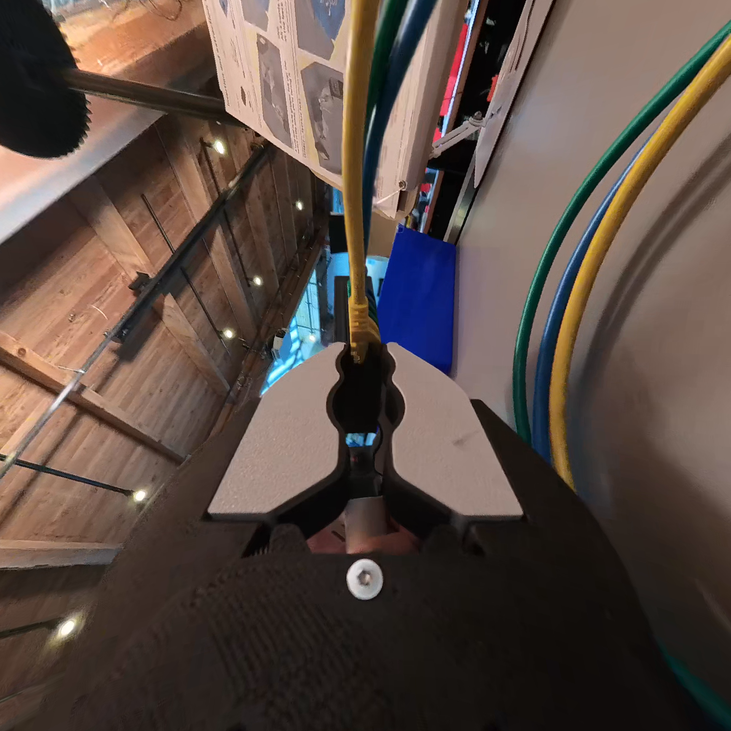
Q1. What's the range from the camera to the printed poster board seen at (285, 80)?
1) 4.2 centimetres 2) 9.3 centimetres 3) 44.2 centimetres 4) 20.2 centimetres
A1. 3

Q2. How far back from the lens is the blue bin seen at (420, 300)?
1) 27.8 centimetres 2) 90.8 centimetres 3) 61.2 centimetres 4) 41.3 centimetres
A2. 4

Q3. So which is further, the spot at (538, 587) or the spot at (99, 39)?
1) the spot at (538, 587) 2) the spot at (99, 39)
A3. 2

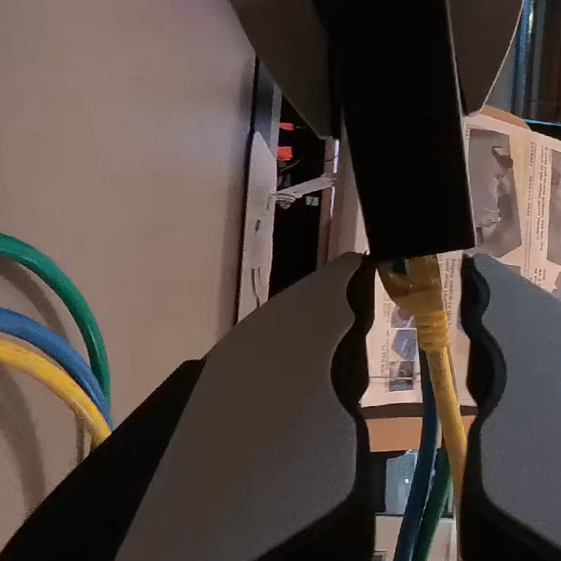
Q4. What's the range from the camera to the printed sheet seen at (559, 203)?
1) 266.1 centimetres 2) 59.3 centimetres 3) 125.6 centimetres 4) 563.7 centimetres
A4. 2

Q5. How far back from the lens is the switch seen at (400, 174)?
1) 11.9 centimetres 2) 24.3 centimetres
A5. 1

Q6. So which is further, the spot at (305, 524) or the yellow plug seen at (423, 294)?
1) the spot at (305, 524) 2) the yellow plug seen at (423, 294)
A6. 2

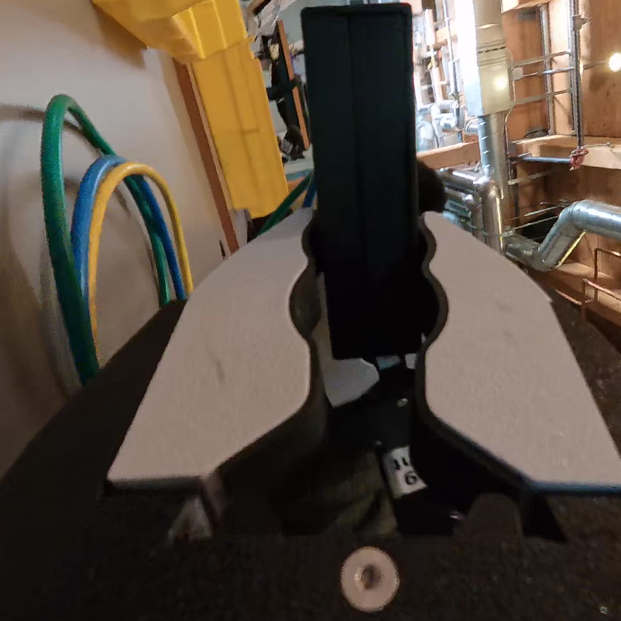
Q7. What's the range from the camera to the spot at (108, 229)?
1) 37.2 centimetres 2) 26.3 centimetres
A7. 2

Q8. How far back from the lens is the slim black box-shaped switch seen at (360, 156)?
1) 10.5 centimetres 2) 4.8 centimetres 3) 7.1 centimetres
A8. 1

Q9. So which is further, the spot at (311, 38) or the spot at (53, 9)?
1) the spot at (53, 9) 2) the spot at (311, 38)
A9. 1

